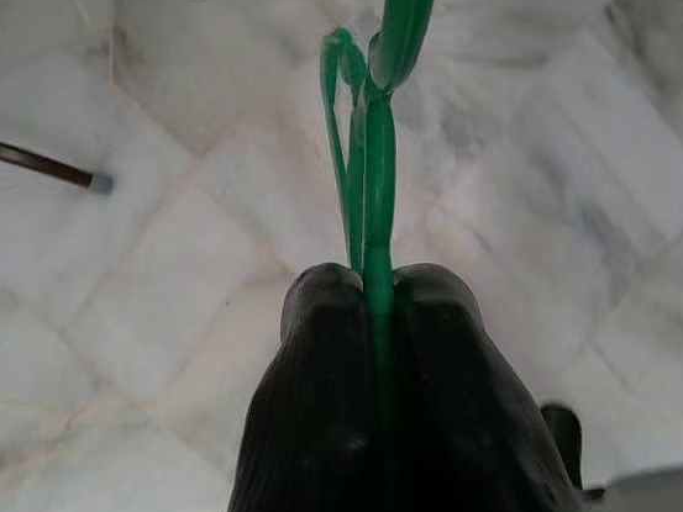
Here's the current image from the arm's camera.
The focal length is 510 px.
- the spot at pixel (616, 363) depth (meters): 0.671
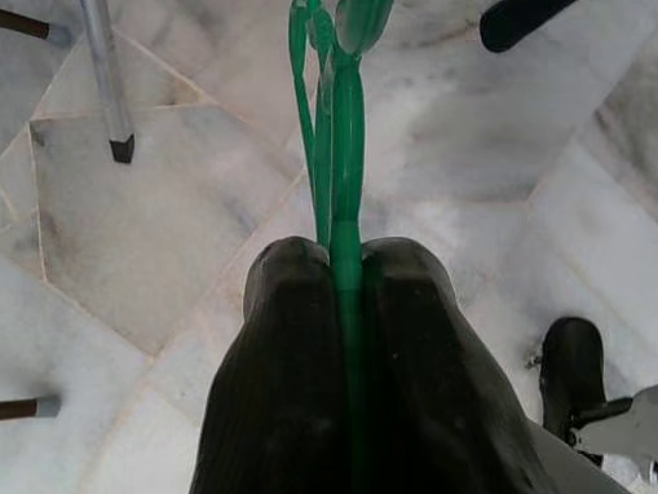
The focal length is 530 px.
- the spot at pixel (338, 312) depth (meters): 0.070
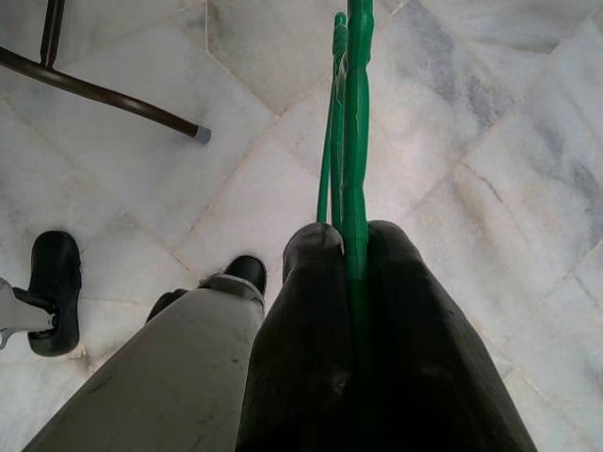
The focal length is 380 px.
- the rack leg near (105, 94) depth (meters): 0.523
